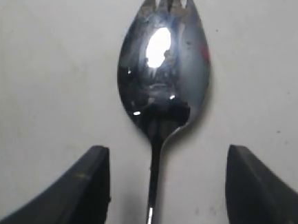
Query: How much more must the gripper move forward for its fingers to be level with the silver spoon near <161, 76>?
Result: About 2.8 cm, forward only.
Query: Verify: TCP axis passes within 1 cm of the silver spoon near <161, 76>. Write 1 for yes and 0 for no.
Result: 0
